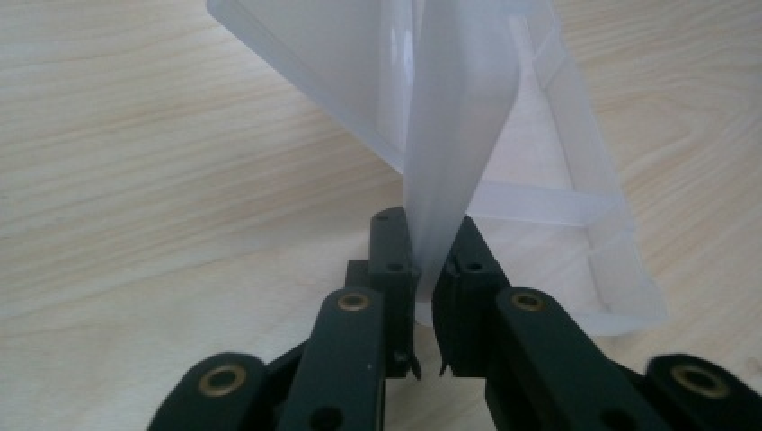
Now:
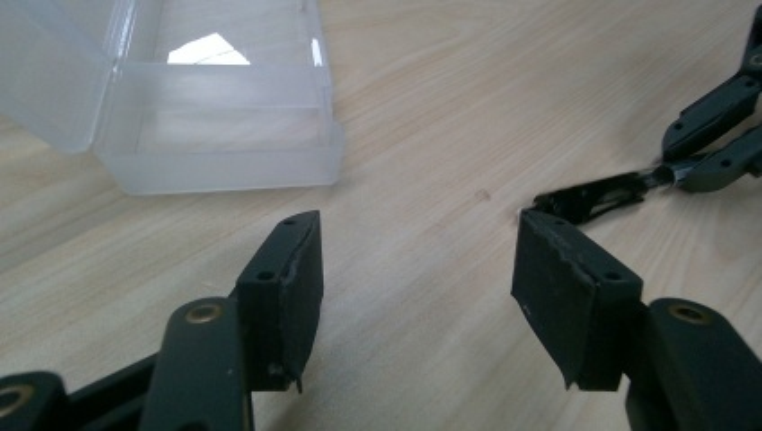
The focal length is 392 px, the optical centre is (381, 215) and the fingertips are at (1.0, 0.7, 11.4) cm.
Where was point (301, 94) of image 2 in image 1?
[551, 208]
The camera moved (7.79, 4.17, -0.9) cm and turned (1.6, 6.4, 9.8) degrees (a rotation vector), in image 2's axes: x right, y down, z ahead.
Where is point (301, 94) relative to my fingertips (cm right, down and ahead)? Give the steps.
Same point in image 1: (551, 208)
Lens distortion: small
Corrected for the turn = (551, 208) rotated by (-1.6, -6.4, -9.8) degrees = (499, 195)
Parallax in x = 499 − 301 = 198 px
Pixels from centre = 499 − 381 = 118 px
Depth = (focal length × move right − pixels from centre × move ahead) / parallax = (392 × 7.79 − 118 × (-0.9)) / 198 = (3053.68 − (-106.2)) / 198 = 3159.88 / 198 = 16.0 cm
Right of the camera = (x − centre x) × depth / focal length = (301 − 381) × 16.0 / 392 = -3.3 cm
Down from the camera = (y − centre y) × depth / focal length = (94 − 215) × 16.0 / 392 = -4.9 cm
Offset = (right, down, depth) − fingertips = (-3.3, -4.9, 16.0) − (1.0, 0.7, 11.4) = (-4.3, -5.6, 4.6) cm
Between the fingers? no
